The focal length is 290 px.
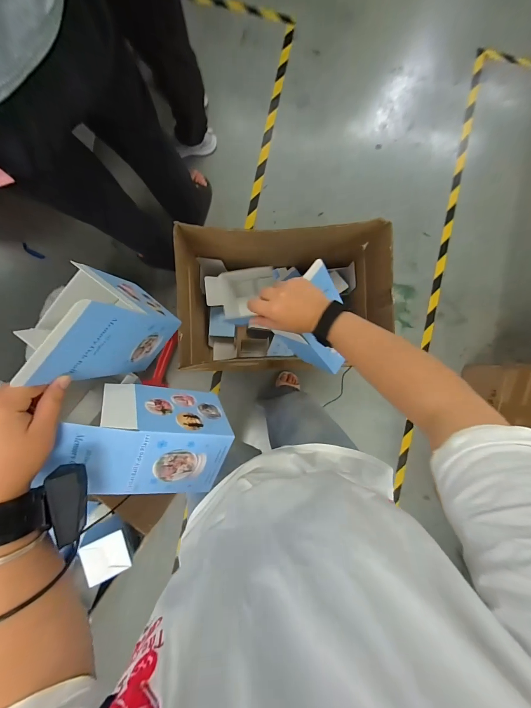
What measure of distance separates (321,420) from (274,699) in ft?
1.77

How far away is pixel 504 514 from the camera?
18.6 cm

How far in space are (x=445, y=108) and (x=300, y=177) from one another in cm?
75.4

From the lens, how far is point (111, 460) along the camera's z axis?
331mm

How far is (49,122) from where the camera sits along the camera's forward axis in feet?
1.60

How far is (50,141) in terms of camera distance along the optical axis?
0.51 m

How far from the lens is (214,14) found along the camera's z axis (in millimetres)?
1273

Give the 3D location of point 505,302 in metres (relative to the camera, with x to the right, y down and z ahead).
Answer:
(1.190, -0.255, 1.432)

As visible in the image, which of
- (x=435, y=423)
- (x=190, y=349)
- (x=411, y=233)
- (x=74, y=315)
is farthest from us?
(x=411, y=233)

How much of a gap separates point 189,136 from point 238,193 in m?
0.53

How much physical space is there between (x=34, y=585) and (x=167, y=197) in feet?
3.70

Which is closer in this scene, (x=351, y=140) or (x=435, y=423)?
(x=435, y=423)

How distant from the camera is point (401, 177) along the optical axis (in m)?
1.31

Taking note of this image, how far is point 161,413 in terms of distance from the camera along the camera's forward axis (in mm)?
370

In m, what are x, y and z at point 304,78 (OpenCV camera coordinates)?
(0.182, -1.290, 1.350)

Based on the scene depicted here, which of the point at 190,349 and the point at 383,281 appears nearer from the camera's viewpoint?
the point at 383,281

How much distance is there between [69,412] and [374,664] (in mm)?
532

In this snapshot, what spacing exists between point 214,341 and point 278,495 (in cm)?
98.7

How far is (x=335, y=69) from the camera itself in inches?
53.84

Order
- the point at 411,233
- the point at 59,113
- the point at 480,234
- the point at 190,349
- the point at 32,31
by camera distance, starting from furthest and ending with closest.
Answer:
the point at 480,234, the point at 411,233, the point at 190,349, the point at 59,113, the point at 32,31

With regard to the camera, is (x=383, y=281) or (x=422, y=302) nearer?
(x=383, y=281)

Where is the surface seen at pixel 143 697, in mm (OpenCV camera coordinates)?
(-73, 204, 172)

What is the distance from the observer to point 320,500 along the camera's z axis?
0.956 ft
